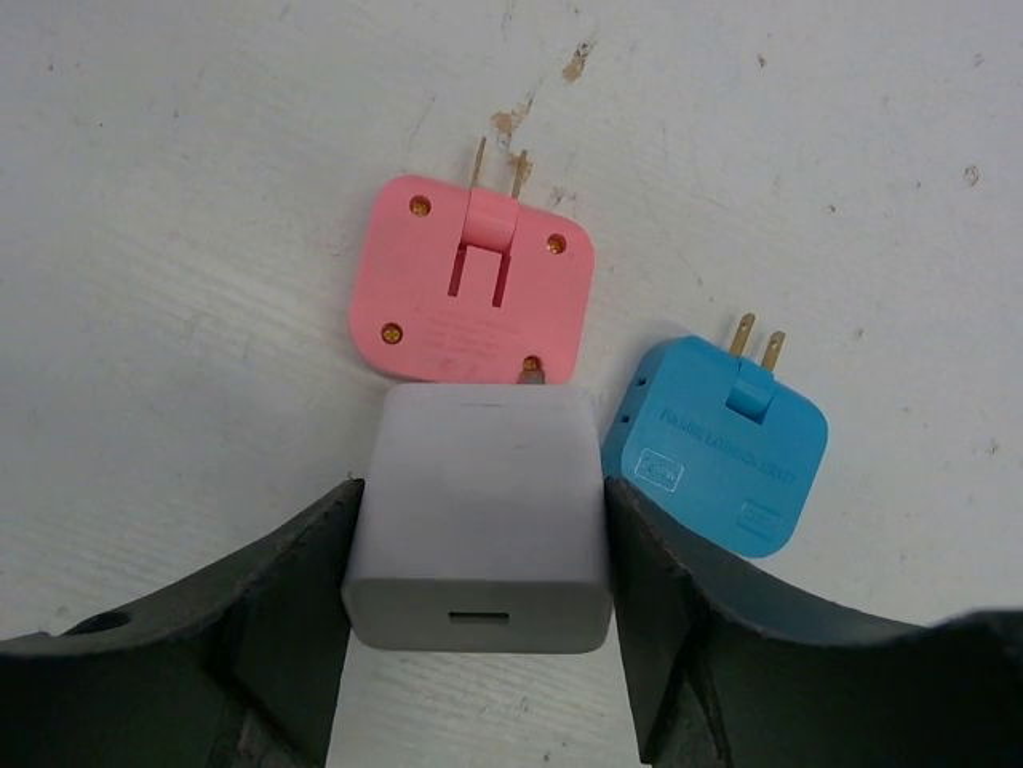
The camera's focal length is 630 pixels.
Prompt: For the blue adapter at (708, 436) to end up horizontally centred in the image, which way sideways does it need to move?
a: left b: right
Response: a

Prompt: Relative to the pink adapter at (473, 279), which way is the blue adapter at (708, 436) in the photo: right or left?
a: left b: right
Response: b

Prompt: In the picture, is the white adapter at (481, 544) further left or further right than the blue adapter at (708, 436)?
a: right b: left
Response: b

